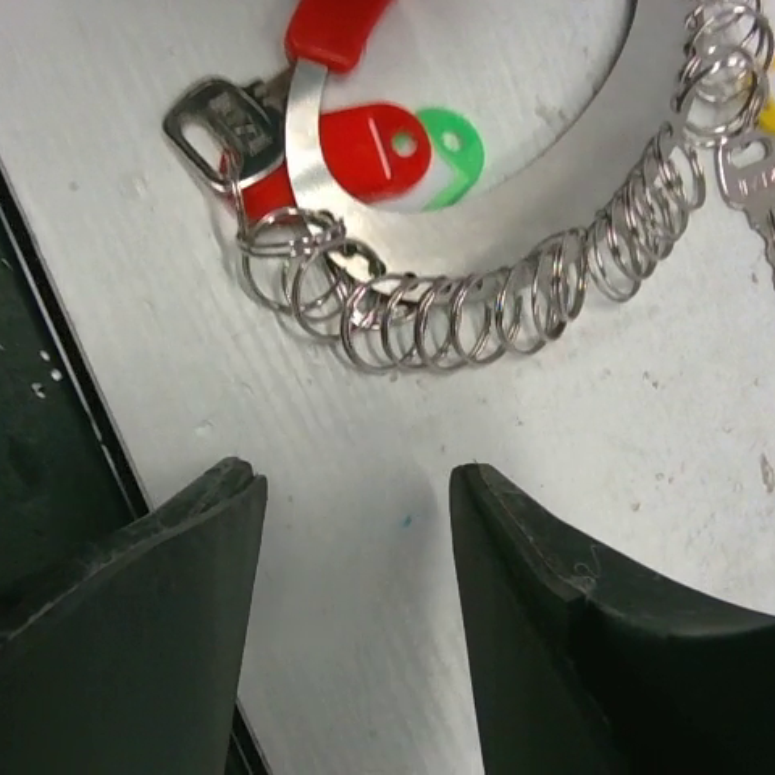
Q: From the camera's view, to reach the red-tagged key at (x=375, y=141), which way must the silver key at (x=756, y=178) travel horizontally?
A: left
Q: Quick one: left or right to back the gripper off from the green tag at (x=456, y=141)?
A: left
